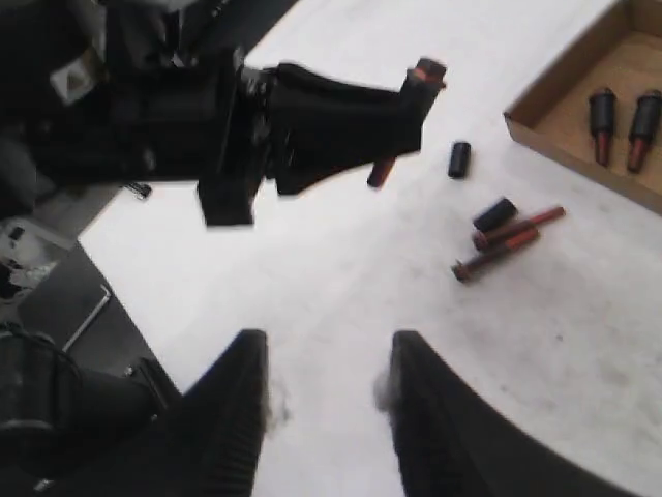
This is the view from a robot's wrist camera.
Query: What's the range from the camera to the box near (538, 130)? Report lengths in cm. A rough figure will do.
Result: 46 centimeters
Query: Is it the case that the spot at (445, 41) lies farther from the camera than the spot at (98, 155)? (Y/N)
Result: Y
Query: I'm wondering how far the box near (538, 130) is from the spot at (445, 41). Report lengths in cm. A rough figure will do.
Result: 18 centimeters
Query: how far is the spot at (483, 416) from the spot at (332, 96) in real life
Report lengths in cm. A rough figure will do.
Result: 19 centimeters
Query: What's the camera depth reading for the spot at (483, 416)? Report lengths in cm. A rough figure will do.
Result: 8 centimeters
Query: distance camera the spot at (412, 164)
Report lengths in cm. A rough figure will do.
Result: 52 centimeters
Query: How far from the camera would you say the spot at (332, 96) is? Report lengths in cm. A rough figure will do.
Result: 25 centimeters
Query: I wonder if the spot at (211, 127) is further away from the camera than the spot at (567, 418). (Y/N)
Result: N
